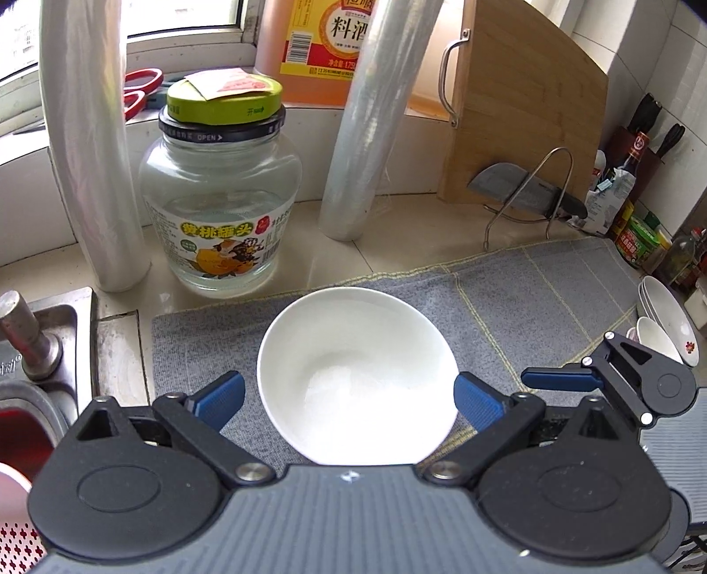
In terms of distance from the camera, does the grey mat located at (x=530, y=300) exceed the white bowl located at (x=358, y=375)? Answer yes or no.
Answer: yes
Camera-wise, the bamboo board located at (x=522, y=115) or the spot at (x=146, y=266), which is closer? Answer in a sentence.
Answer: In the comparison between the bamboo board located at (x=522, y=115) and the spot at (x=146, y=266), the closer to the camera is the spot at (x=146, y=266).
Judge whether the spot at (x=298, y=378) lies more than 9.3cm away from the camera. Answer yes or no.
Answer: yes
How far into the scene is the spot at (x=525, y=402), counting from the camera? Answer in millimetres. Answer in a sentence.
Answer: The spot at (x=525, y=402) is at a depth of 87mm.
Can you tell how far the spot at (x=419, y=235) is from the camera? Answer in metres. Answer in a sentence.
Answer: From the viewpoint of this photo, the spot at (x=419, y=235) is 0.347m away.
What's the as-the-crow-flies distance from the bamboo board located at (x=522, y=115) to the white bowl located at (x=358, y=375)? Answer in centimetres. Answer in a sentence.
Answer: Between the bamboo board located at (x=522, y=115) and the white bowl located at (x=358, y=375), the distance is 31.4cm.
